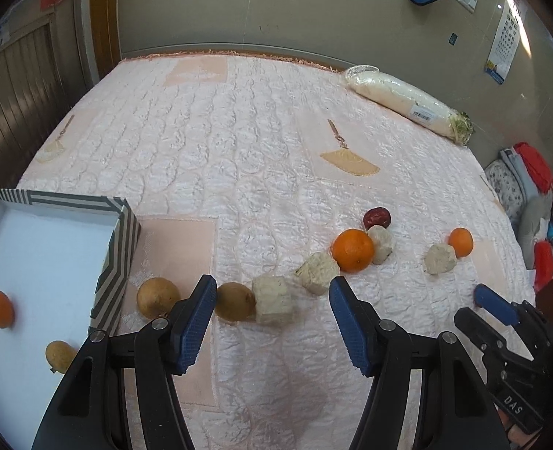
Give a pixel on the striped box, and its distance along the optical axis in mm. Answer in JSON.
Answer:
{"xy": [119, 251], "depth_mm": 116}

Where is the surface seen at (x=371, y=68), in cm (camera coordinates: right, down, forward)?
(17.7, -28.7, 31.8)

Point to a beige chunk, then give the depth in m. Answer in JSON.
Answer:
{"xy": [274, 300], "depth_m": 0.136}

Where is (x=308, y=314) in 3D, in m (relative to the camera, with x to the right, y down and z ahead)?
(0.022, 0.061, 0.146)

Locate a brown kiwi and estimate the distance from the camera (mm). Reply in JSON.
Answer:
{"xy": [235, 302], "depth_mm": 123}

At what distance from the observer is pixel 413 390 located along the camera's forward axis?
122 mm

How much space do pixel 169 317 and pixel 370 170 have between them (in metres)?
0.246

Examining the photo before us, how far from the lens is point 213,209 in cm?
17.5

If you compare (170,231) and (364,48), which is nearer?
(170,231)

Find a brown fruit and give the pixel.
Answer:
(59, 356)

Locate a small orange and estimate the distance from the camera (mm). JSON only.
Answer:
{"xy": [461, 242], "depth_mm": 190}

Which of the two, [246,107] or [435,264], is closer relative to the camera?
[435,264]

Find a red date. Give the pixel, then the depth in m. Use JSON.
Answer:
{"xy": [377, 218], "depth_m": 0.185}

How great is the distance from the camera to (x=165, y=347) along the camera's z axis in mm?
64

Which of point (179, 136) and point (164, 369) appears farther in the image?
point (179, 136)

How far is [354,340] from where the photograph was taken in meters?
0.076

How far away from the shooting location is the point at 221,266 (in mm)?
152

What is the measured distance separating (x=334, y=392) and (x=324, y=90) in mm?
417

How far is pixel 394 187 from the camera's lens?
23.8cm

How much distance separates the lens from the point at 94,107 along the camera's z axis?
0.228m

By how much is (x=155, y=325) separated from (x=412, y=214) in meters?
0.254

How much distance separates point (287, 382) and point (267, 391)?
1.4 cm

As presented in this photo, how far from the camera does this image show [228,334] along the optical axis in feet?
0.424
